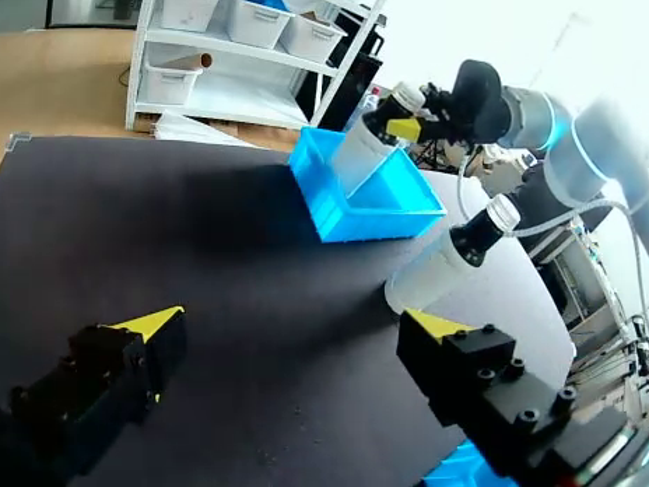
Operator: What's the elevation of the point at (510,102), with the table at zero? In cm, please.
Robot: 28.4 cm.
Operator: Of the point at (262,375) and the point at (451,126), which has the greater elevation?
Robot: The point at (451,126).
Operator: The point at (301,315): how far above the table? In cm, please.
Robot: 0.0 cm.
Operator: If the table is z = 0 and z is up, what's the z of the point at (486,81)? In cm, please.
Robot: 28.2 cm.
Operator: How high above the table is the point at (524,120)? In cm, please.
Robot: 27.9 cm.
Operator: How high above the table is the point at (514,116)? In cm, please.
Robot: 27.2 cm.
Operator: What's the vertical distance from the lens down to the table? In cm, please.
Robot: 27.7 cm.
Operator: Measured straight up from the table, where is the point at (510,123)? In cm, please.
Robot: 26.0 cm.
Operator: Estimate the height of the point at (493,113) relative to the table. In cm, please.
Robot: 25.5 cm.
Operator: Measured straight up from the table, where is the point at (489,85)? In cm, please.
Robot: 28.1 cm.
